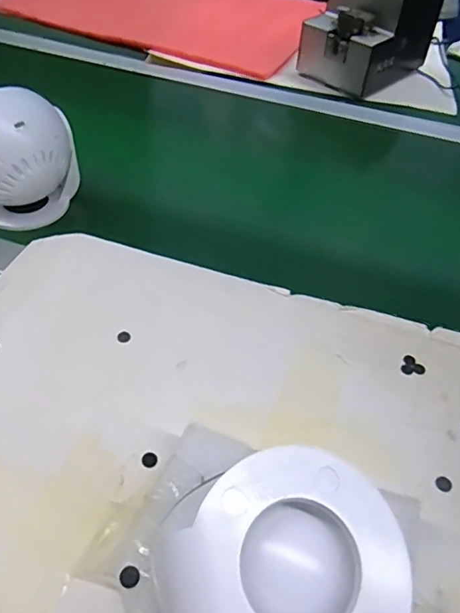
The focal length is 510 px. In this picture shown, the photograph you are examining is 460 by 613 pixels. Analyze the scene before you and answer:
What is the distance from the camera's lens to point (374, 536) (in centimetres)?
21.1

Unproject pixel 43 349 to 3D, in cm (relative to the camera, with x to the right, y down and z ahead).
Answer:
(-14.9, 3.4, 40.9)

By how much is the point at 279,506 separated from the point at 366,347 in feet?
0.752

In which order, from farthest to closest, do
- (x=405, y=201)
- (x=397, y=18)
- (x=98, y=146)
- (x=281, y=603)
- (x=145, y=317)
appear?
(x=98, y=146), (x=405, y=201), (x=397, y=18), (x=145, y=317), (x=281, y=603)

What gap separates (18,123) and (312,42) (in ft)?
1.712

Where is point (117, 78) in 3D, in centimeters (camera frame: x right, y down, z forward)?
(-28.3, -57.1, 125.0)

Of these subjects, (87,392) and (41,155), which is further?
(41,155)

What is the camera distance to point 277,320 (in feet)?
1.407

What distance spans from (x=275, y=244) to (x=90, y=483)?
1.090 m

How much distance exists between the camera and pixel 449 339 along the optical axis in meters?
0.434

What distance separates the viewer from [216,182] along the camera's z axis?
136.2 centimetres

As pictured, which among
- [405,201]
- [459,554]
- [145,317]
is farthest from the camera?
[405,201]

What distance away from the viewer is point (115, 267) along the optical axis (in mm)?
462

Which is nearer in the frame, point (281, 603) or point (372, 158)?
point (281, 603)

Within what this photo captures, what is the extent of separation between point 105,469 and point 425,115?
666 mm

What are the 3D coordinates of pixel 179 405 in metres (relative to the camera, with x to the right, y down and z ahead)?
(-0.037, 0.073, 0.380)

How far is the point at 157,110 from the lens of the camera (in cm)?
130.3

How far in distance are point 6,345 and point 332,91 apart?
0.610m

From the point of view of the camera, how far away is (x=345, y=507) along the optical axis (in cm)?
21.4

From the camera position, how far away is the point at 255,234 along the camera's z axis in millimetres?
1379

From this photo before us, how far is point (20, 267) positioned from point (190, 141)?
0.961 metres

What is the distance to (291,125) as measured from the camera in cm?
124.6
